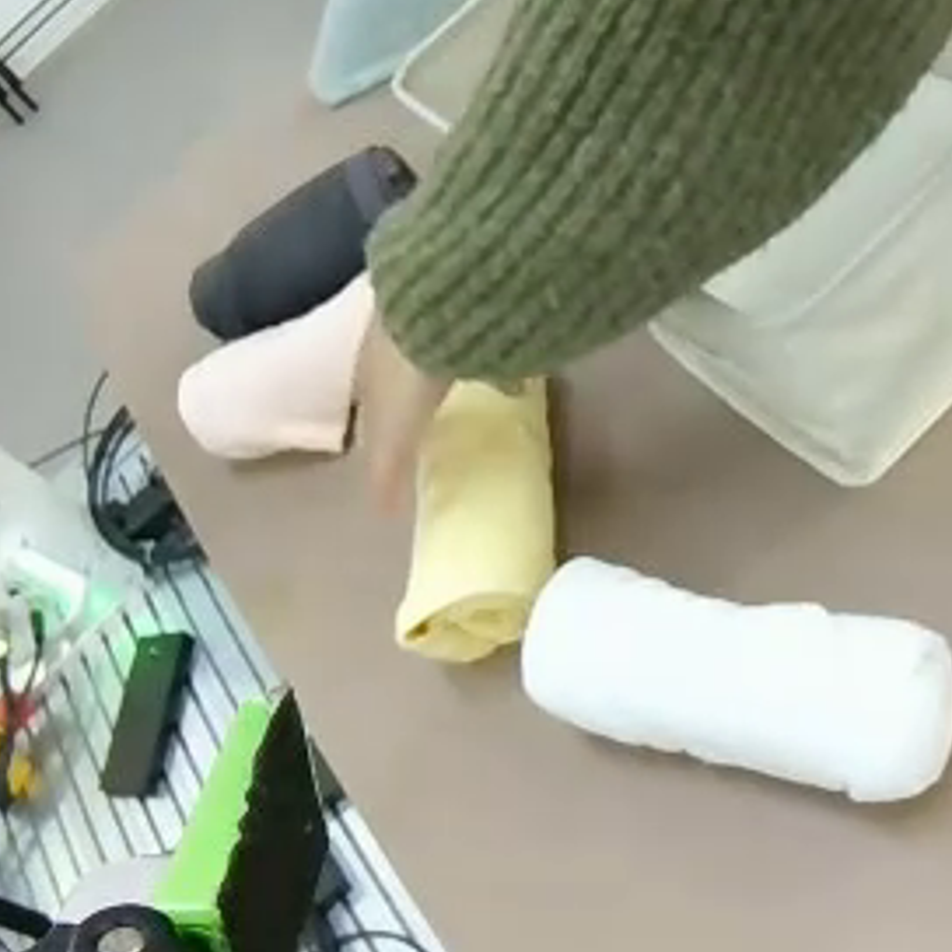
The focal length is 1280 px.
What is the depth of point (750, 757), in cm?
57.5
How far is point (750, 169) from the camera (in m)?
0.436
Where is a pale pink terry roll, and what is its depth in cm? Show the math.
Location: (267, 393)
Edge pixels: (264, 329), (329, 453)
Apparent size = √((329 − 264)² + (453 − 329)²) = 140 px
Physical size ≈ 9.9 cm
Depth = focal length × physical size / apparent size = 1280 × 9.9 / 140 = 90.5 cm
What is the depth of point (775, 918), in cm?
57.0
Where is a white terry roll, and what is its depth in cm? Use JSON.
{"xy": [834, 701], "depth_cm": 54.5}
